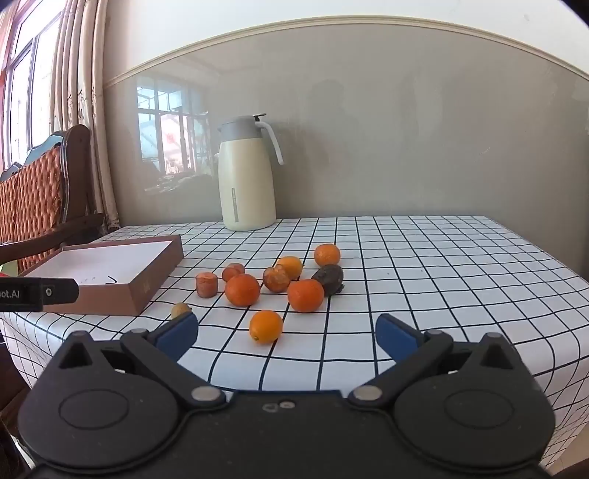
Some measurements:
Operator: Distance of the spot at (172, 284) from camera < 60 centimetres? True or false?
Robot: true
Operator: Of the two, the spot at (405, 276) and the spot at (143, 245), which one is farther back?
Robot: the spot at (143, 245)
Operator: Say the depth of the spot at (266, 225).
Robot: 65.4 centimetres
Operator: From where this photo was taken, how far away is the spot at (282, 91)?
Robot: 64.7 centimetres
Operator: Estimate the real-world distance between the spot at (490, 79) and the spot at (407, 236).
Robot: 56.4 centimetres
